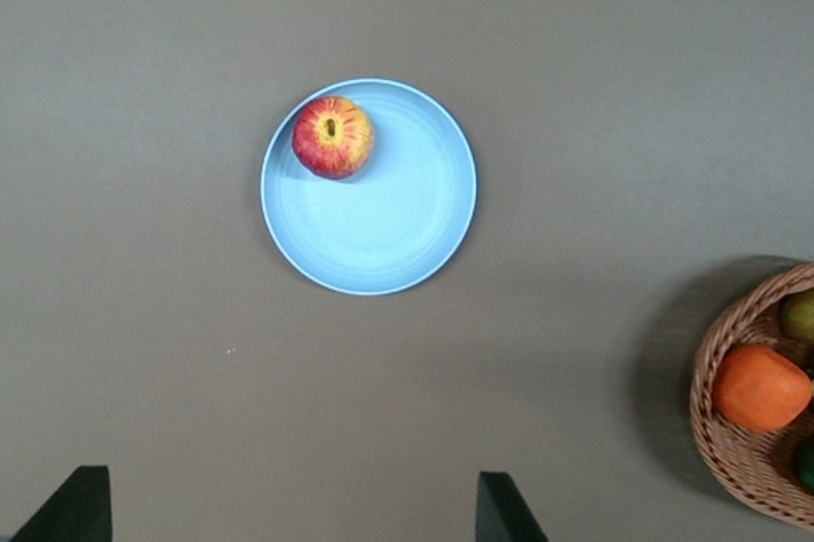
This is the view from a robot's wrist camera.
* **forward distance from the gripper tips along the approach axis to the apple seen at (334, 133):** 0.385 m.
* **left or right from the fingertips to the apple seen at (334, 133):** Right.
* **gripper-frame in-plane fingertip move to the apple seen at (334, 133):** 0.010 m right and 0.149 m up.
